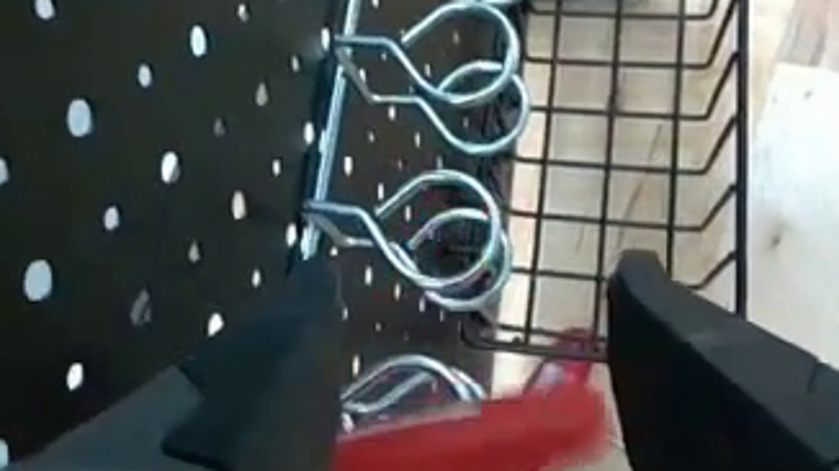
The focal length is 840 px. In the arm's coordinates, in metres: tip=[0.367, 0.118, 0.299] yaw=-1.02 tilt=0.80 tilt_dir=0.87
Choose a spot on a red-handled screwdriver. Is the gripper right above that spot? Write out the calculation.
Red-handled screwdriver: at (464, 431)
Spot straight below the gripper: (640, 443)
Offset right in the image ≈ -0.011 m
Offset up in the image ≈ -0.014 m
Image right, in the arm's axes = (cos(yaw), sin(yaw)) = (cos(-1.02), sin(-1.02)) = (0.523, -0.852)
Image up, in the arm's axes = (-sin(yaw), cos(yaw)) = (0.852, 0.523)
Move = offset right · image right + offset up · image up = -0.011 · (0.523, -0.852) + (-0.014) · (0.852, 0.523) = (-0.018, 0.002) m
New position = tip + move = (0.367, 0.118) + (-0.018, 0.002) = (0.349, 0.120) m
Length of the move = √((-0.018)² + 0.002²) = 0.018 m
Lined up (within 0.02 m)? 0.018 < 0.02, so yes
